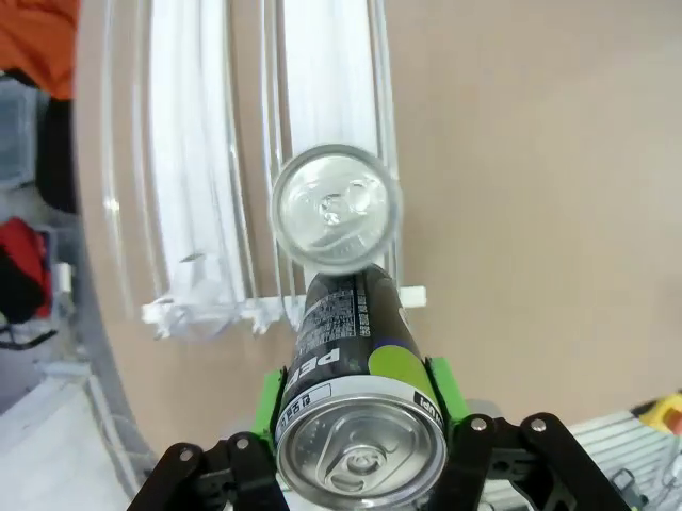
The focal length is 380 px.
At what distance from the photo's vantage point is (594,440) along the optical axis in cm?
53.4

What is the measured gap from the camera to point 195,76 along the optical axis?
26.5 cm

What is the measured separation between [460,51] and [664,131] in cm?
23.8

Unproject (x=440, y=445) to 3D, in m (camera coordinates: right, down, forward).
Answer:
(0.027, 0.050, 0.104)

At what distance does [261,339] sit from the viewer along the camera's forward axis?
32.8cm

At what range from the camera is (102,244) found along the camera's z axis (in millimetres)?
303

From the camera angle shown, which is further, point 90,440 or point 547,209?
point 90,440

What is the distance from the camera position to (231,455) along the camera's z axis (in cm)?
9.8

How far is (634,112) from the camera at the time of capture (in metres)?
0.28

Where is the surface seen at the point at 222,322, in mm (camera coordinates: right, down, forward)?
(-110, 40, 320)

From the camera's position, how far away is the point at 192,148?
28.1 centimetres

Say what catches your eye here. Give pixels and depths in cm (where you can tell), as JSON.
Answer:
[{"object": "dispenser", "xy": [204, 192], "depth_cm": 29.0}, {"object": "white stoppers", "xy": [410, 296]}]

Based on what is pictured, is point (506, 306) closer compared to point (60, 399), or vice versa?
point (506, 306)

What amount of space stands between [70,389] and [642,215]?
71.82 inches

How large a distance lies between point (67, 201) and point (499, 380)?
1.00m

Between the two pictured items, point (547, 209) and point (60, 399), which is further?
point (60, 399)

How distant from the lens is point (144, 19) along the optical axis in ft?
0.82

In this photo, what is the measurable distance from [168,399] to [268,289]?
163 mm
